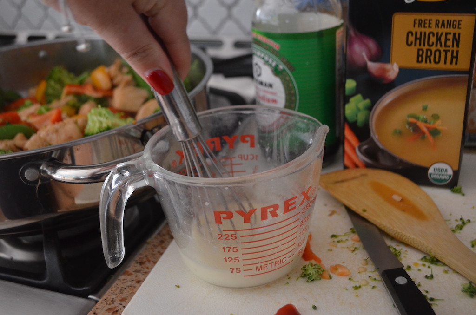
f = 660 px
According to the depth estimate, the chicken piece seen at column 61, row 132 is 44.1 cm from the camera.
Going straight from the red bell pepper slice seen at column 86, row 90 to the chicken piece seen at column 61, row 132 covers 12.9 cm.
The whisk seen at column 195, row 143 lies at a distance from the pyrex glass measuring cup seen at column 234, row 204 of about 5.1 cm.
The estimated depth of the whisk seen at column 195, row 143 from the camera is 38.6 cm.
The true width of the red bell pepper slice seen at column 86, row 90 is 1.0 cm.
